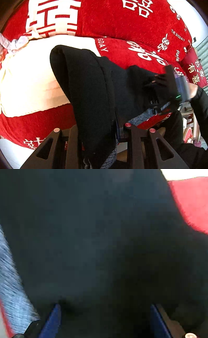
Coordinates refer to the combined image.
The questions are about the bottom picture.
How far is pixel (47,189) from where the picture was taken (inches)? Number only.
5.5
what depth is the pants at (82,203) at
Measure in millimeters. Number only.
139
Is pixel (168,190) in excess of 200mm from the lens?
Nope.
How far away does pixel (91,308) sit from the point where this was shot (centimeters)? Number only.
12.8
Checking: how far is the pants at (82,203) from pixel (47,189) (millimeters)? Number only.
39
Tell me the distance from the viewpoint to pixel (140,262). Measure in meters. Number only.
0.133
